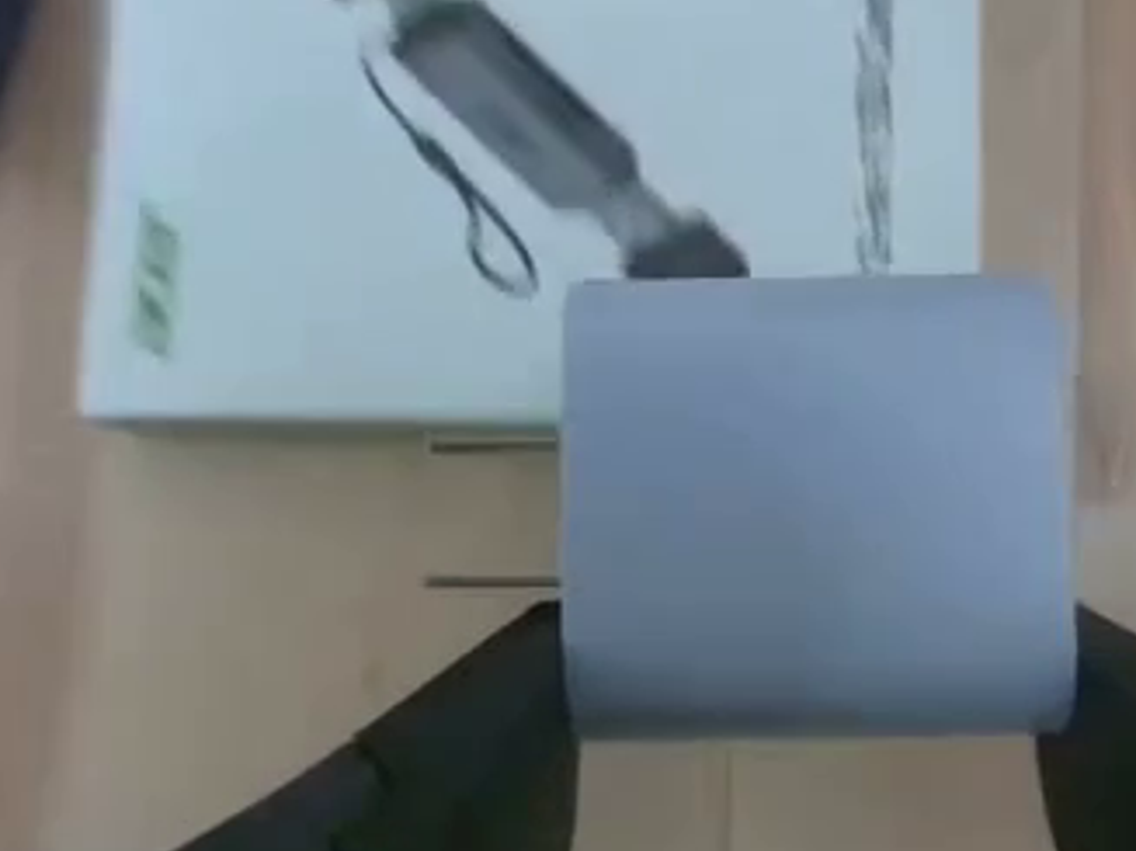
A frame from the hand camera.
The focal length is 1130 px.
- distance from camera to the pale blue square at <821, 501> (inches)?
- About 3.7in.
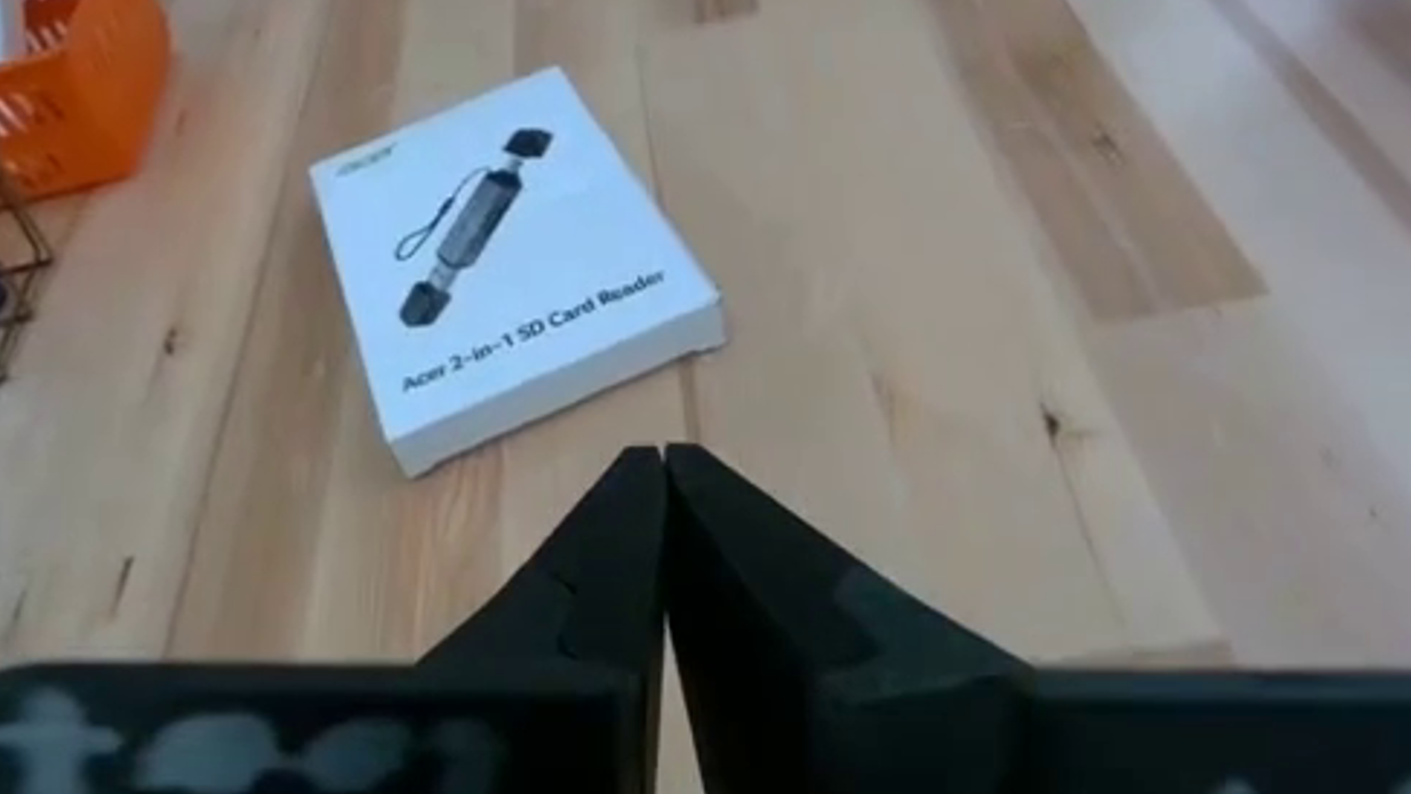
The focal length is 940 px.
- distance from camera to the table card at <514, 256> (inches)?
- About 9.6in.
